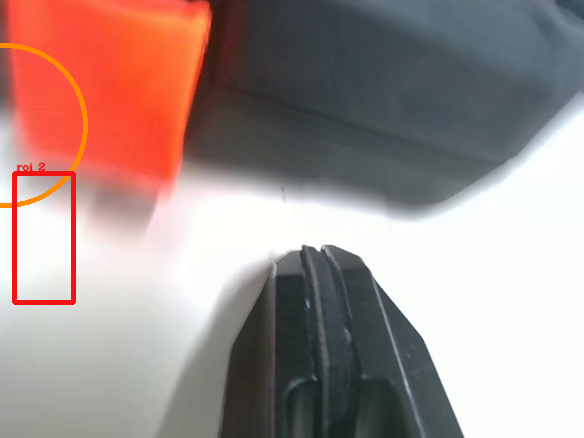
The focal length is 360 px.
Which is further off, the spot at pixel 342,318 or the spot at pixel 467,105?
the spot at pixel 467,105
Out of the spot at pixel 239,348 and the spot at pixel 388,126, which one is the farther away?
the spot at pixel 388,126
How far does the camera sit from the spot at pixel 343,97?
roughly 85 mm
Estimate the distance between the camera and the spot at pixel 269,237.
roughly 107 mm
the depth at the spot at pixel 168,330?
roughly 84 mm
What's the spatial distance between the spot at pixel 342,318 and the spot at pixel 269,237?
roughly 48 mm
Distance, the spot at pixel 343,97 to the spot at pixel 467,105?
roughly 35 mm
